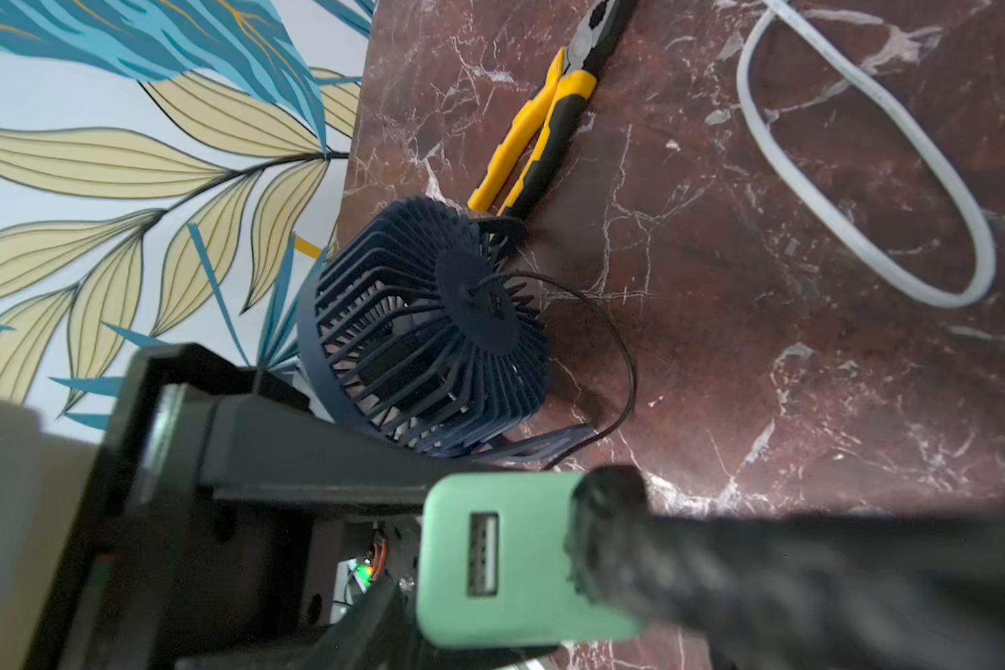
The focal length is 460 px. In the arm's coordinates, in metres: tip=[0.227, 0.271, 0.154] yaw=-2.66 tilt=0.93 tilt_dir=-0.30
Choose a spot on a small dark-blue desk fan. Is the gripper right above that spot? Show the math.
Small dark-blue desk fan: at (426, 332)
Going straight down, the gripper lands at: (556, 600)
Offset right in the picture ≈ -0.123 m
Offset up in the picture ≈ 0.069 m
Picture right, in the arm's axes = (cos(yaw), sin(yaw)) = (cos(-2.66), sin(-2.66)) = (-0.886, -0.463)
Picture up, in the arm's axes = (-sin(yaw), cos(yaw)) = (0.463, -0.886)
Move = offset right × picture right + offset up × picture up = -0.123 × (-0.886, -0.463) + 0.069 × (0.463, -0.886) = (0.141, -0.004) m
Target = tip + move = (0.227, 0.271) + (0.141, -0.004) = (0.368, 0.267) m
Length of the move = √(0.141² + (-0.004)²) = 0.141 m
Lined up (within 0.02 m)? 0.141 ≥ 0.02, so no
